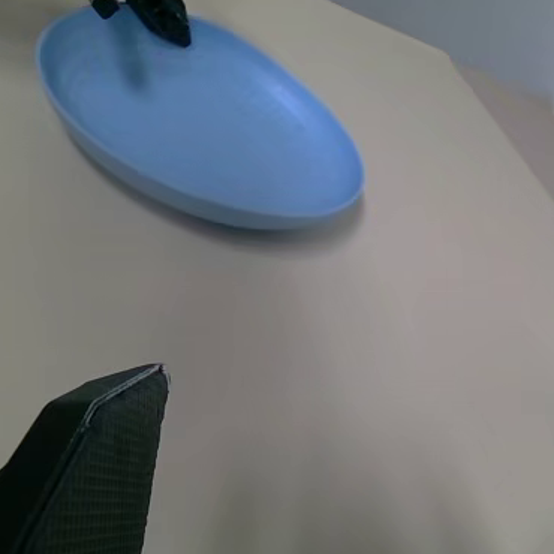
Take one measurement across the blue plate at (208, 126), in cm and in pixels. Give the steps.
Real size ≈ 18.2 cm
Edge pixels: (50, 27), (343, 211)
Size in pixels = √((343 - 50)² + (211 - 27)²) = 346 px
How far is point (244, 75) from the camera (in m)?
0.394
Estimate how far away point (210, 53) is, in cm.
38.7
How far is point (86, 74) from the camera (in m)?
0.314
